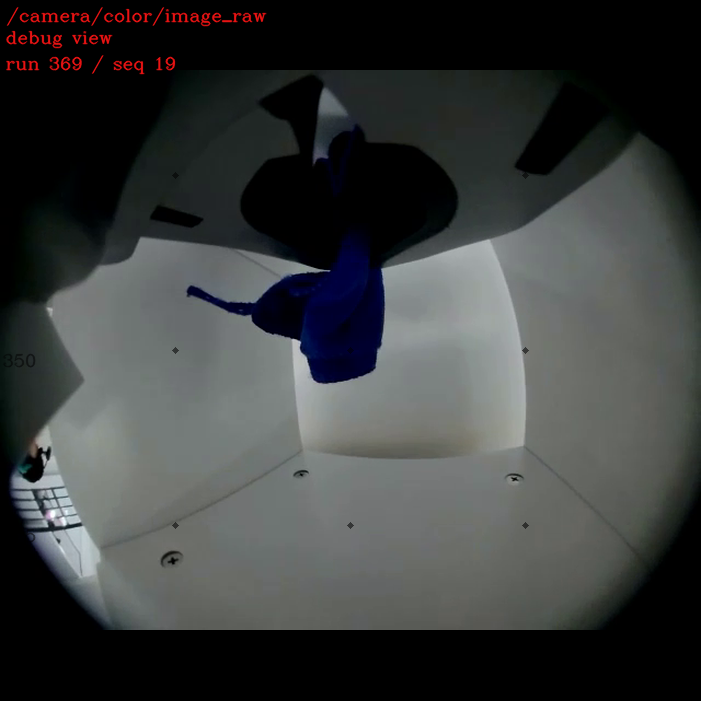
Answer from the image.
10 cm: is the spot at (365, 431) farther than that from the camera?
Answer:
yes
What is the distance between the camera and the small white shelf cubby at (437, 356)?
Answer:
roughly 15.2 cm
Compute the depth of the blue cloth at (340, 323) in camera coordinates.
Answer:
roughly 9.2 cm
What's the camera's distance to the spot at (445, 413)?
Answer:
roughly 14.5 cm
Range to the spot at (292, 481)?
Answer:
roughly 12.3 cm
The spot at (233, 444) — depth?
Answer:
roughly 11.4 cm
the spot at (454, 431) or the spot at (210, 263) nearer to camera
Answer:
the spot at (210, 263)
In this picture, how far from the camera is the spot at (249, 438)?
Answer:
roughly 13.0 cm
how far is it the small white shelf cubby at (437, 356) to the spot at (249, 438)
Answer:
roughly 19.8 cm
